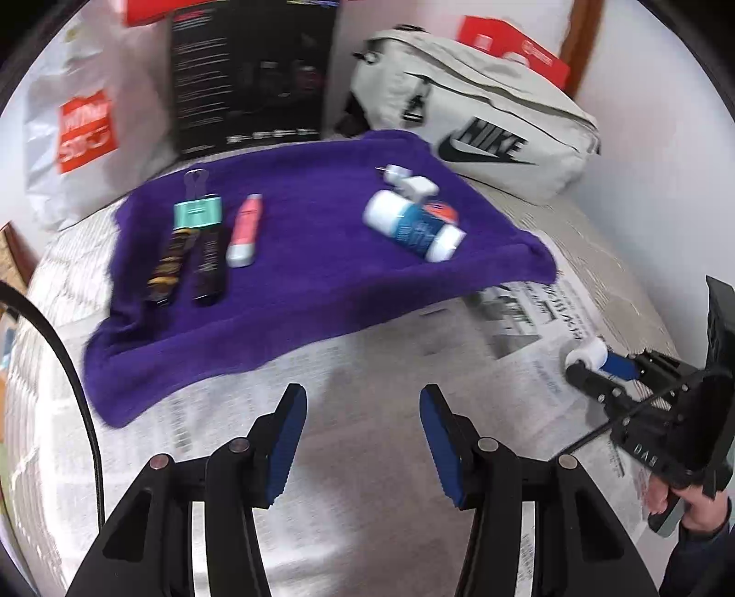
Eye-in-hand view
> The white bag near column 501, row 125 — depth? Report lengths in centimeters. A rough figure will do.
27 centimeters
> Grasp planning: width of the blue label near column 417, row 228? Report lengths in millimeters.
31 millimeters
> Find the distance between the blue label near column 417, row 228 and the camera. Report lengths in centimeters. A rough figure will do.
20 centimeters
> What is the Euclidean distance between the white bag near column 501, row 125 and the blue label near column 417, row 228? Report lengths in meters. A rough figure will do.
0.24 meters
